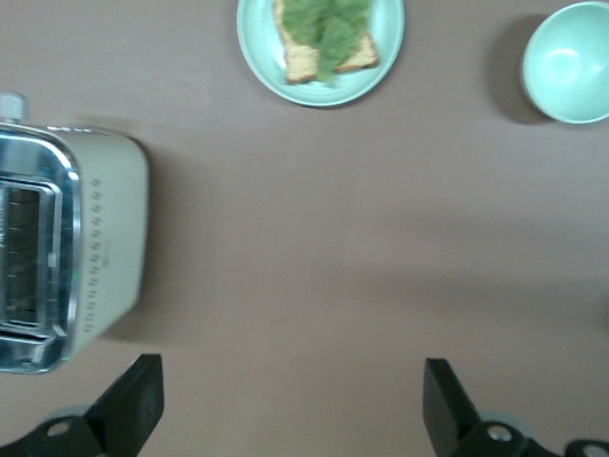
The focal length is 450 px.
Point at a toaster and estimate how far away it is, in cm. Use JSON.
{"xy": [62, 189], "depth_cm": 41.9}
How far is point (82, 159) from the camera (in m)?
0.435
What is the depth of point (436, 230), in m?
0.597
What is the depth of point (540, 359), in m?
0.623
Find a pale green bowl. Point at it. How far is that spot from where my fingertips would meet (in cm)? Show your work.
Where the fingertips would meet: at (294, 382), depth ~ 16.4 cm
Pale green bowl: at (586, 55), depth ~ 54.2 cm
Ahead = object depth - fingertip depth = 54.2 - 16.4 = 37.8 cm
Right of the fingertips ~ 33.7 cm
Down from the fingertips ~ -25.8 cm
Straight-line distance = sqrt(ahead**2 + right**2 + down**2) = sqrt(37.8**2 + 33.7**2 + (-25.8)**2) = 56.8 cm
